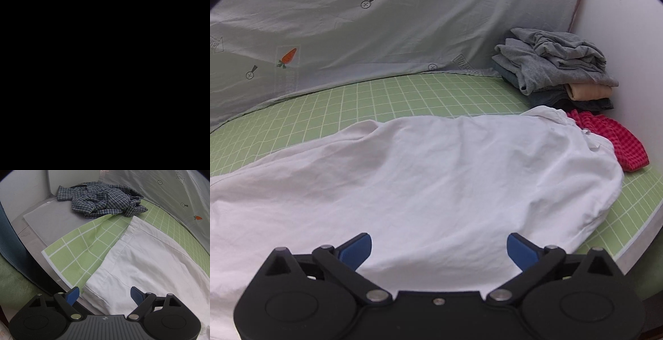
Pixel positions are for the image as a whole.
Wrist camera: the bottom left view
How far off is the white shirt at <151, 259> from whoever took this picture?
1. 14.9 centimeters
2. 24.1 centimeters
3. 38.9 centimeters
2
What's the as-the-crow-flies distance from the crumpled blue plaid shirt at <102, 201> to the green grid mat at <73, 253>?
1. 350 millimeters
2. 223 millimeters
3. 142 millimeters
2
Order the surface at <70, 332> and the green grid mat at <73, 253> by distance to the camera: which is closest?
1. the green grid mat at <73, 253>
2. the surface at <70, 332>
2
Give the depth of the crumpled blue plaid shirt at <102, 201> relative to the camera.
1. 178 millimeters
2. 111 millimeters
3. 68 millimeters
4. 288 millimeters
4
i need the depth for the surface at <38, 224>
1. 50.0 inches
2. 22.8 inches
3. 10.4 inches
3
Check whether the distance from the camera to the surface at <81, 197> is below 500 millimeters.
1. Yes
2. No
1
